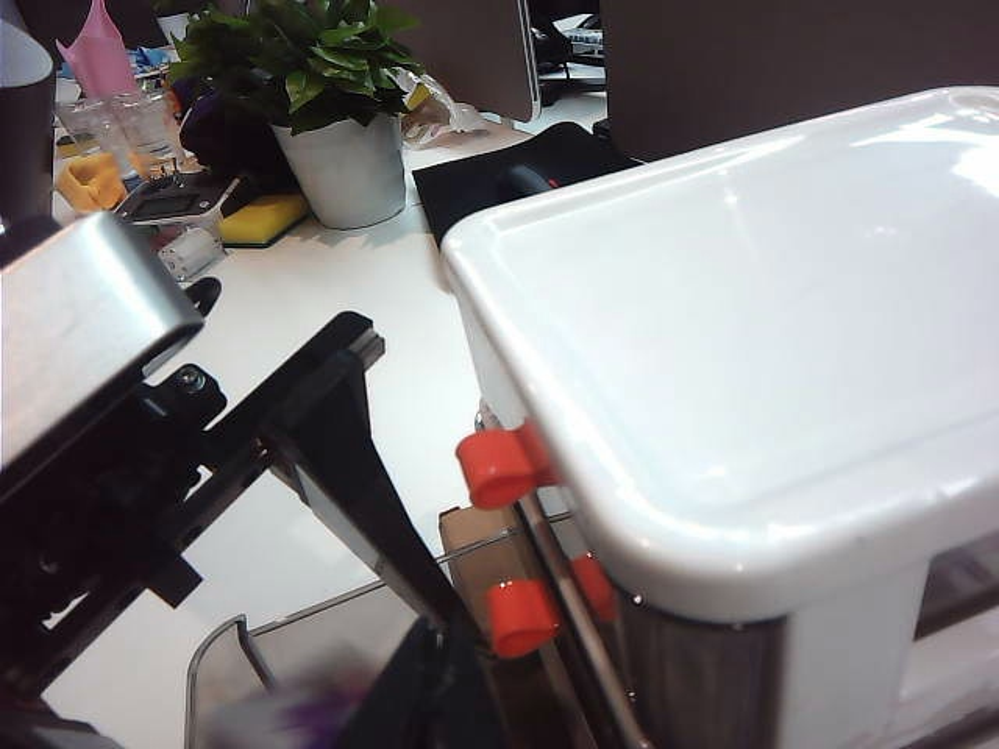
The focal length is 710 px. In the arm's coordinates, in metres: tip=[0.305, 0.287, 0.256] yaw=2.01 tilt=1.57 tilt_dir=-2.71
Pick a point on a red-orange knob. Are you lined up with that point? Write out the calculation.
Red-orange knob: pixel (522, 609)
Going straight down, the gripper lands at: (442, 648)
Error right in the picture ≈ 0.005 m
Error up in the picture ≈ 0.060 m
Picture right, in the arm's axes = (cos(yaw), sin(yaw)) = (cos(2.01), sin(2.01)) = (-0.425, 0.905)
Picture up, in the arm's axes = (-sin(yaw), cos(yaw)) = (-0.905, -0.425)
Move = error right · picture right + error up · picture up = 0.005 · (-0.425, 0.905) + 0.060 · (-0.905, -0.425) = (-0.056, -0.021) m
Goal = tip + move = (0.305, 0.287) + (-0.056, -0.021) = (0.249, 0.266) m
Length of the move = √((-0.056)² + (-0.021)²) = 0.060 m
Lined up (within 0.02 m)? 0.060 ≥ 0.02, so no
